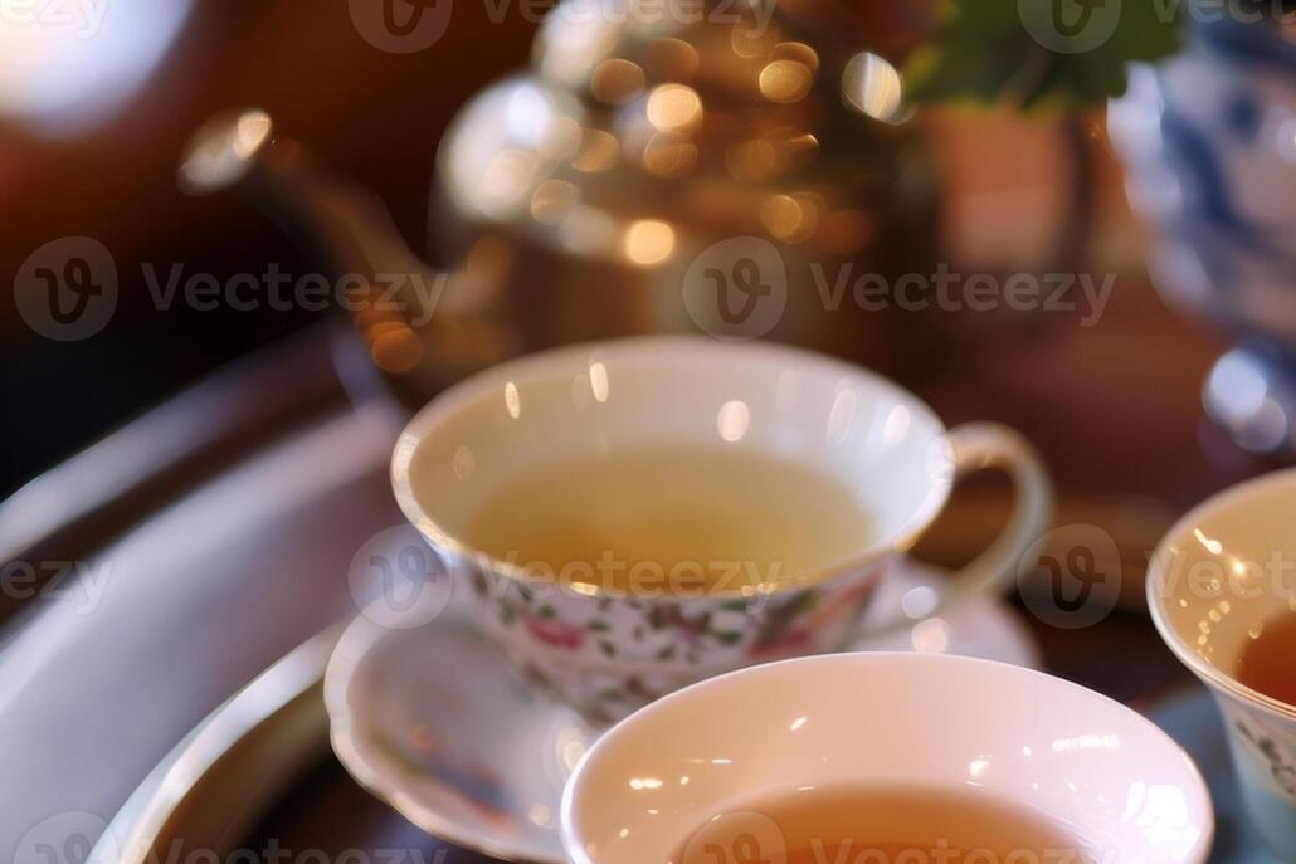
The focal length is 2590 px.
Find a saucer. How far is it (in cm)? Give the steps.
Location: (529, 740)
Opposite edges: (337, 753), (1024, 628)
Apparent span = sqrt((1024 - 337)^2 + (753 - 628)^2) = 698 px
Real span ≈ 13.8 cm
Depth = focal length * real span / apparent span = 2590 * 13.8 / 698 = 51.2 cm
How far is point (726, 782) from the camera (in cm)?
42.2
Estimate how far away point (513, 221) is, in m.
0.60
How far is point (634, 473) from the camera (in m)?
0.54
